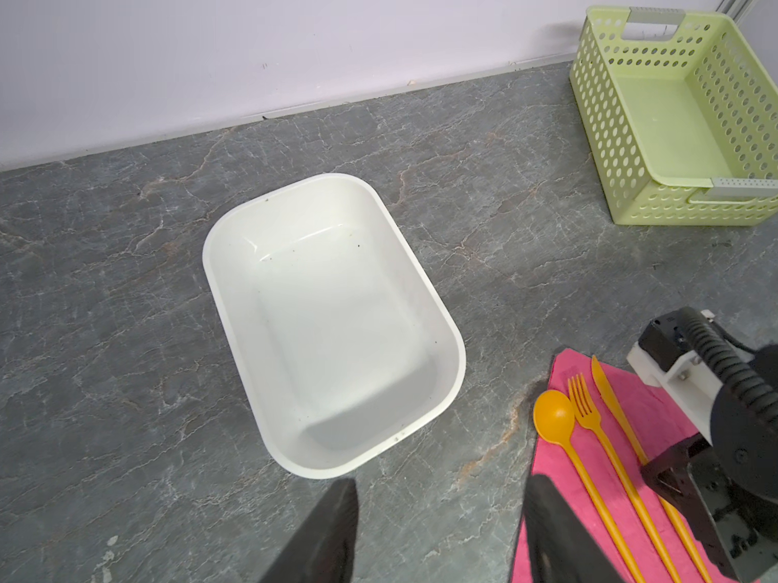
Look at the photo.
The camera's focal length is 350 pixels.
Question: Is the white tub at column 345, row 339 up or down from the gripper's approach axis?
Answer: down

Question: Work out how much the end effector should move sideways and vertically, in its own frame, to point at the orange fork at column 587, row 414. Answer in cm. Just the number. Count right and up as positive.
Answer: (+14.7, -14.8)

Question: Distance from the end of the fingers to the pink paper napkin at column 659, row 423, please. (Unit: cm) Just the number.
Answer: 32.6

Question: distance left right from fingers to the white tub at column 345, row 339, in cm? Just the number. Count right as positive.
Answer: -8.5

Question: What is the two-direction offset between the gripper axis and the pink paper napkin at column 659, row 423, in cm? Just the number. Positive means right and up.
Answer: (+21.8, -15.8)

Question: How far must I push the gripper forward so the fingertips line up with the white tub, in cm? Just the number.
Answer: 22.9

